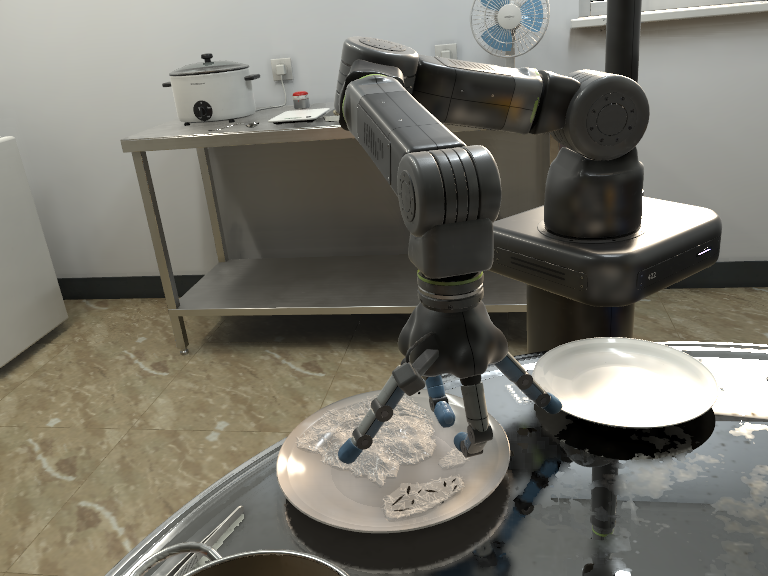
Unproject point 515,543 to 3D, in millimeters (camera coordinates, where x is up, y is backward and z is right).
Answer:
(-219, -580, 113)

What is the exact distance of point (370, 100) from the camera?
27.66 inches

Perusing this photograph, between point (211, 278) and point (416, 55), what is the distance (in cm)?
214.5

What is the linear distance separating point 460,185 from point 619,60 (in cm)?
67.9

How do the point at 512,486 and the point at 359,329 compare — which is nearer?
the point at 512,486

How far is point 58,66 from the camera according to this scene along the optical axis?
2880 millimetres

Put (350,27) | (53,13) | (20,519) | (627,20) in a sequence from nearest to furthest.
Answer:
(627,20), (20,519), (350,27), (53,13)

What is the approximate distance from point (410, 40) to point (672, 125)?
3.438 ft

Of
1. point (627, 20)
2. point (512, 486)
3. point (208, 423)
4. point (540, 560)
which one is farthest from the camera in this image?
point (208, 423)

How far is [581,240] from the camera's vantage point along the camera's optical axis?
98.4 cm

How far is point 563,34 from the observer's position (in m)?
2.510

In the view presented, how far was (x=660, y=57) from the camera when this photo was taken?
2487 mm

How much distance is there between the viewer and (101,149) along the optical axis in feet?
9.834

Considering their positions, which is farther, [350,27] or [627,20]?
[350,27]

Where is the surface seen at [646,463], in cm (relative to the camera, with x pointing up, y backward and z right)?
(-17.1, -66.1, 25.6)

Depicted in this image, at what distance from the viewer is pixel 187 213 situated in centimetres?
305.1

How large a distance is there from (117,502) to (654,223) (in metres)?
1.568

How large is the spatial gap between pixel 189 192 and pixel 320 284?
811 millimetres

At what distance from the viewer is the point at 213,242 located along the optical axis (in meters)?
3.087

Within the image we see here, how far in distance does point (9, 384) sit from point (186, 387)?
0.726 m

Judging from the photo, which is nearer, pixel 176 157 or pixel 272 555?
pixel 272 555

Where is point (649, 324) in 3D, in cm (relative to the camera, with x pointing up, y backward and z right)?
(-13.7, -253.8, 99.4)

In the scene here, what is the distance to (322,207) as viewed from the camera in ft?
9.623
